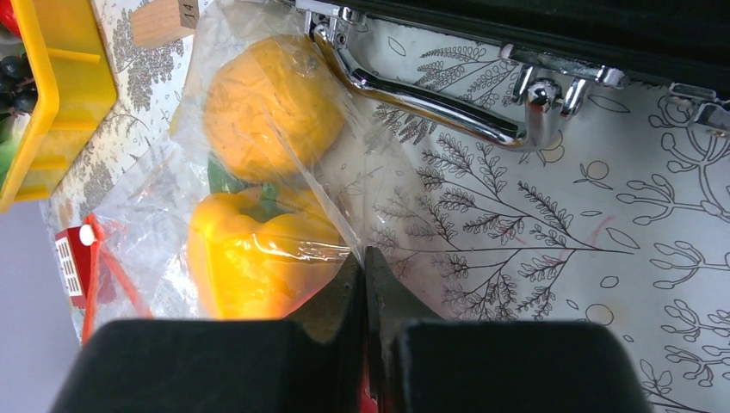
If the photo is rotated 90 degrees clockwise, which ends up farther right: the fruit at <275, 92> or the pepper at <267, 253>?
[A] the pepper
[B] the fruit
[B]
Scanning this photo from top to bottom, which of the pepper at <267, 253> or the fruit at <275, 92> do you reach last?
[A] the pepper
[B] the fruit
[A]
